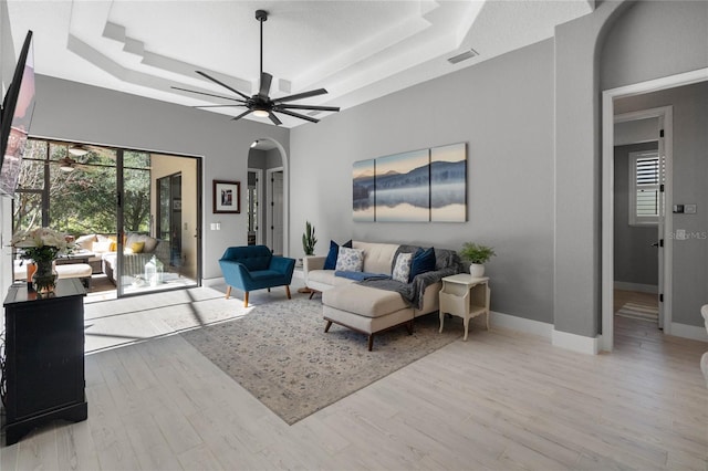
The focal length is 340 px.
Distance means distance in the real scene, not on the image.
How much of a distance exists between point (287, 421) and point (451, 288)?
2.25 meters

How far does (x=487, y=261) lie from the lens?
3984 millimetres

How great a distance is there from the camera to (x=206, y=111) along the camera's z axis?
19.2ft

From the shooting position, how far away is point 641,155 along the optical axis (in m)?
5.58

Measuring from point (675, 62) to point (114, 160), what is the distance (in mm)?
7031

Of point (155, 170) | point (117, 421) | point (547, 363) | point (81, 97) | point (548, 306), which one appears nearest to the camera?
point (117, 421)

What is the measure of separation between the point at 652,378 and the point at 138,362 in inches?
163

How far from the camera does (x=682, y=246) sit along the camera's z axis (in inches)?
138

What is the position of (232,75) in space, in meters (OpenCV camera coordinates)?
(-1.81, -2.39, 5.11)

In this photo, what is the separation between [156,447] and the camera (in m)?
1.86

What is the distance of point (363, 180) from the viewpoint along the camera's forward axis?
5418 mm

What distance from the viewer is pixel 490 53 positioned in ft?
12.4

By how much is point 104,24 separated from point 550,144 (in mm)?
4710

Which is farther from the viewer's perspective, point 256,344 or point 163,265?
point 163,265

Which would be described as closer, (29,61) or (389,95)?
(29,61)

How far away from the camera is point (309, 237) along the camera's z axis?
19.0 feet

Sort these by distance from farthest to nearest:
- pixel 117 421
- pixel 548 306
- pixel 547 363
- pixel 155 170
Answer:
pixel 155 170 > pixel 548 306 > pixel 547 363 > pixel 117 421

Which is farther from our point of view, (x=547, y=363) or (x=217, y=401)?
(x=547, y=363)

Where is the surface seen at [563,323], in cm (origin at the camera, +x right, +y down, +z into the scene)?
(200, 84, 326)

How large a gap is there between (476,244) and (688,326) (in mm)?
2177

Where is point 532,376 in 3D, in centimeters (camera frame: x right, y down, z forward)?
(139, 110, 267)

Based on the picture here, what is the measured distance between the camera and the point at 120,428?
2023mm

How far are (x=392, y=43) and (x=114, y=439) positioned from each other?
14.4 feet
